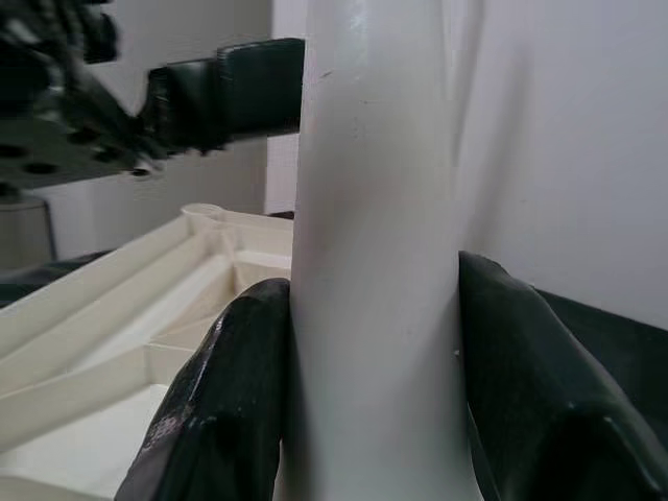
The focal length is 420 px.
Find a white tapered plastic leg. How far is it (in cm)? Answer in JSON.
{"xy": [374, 265], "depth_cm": 7.6}
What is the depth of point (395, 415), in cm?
7.2
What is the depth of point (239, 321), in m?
0.07
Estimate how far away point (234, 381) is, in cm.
6.1
